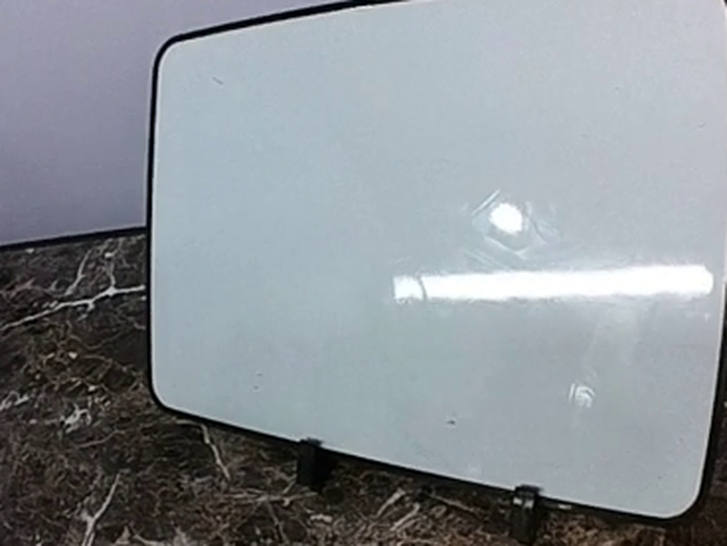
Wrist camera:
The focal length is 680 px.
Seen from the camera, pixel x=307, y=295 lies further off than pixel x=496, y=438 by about 0.063 metres.
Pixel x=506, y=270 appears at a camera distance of 0.369 metres.
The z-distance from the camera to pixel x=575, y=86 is 0.341 metres.
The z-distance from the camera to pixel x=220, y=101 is 0.470 metres.
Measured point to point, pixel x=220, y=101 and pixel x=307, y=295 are 0.156 metres apart.
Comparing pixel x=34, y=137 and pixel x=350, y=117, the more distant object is pixel x=34, y=137.
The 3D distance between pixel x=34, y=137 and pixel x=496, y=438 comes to 0.625 metres.
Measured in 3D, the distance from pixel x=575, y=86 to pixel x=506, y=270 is 0.108 metres.
